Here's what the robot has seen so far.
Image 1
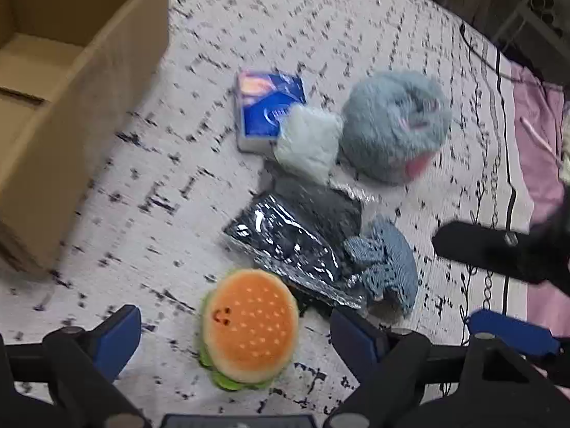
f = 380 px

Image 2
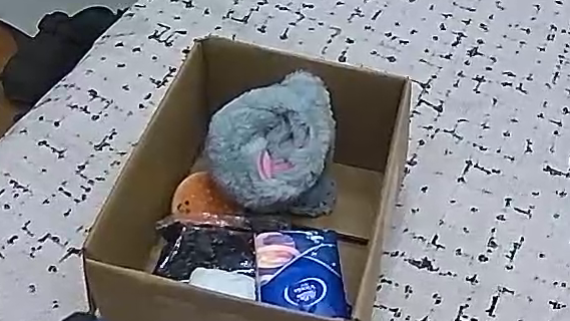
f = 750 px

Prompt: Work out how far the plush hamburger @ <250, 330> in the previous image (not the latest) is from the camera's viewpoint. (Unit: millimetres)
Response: About 173 millimetres

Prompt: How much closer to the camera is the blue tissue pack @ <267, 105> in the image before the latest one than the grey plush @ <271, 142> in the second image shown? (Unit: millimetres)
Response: 202 millimetres

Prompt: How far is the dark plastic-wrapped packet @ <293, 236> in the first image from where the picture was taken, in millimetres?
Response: About 202 millimetres

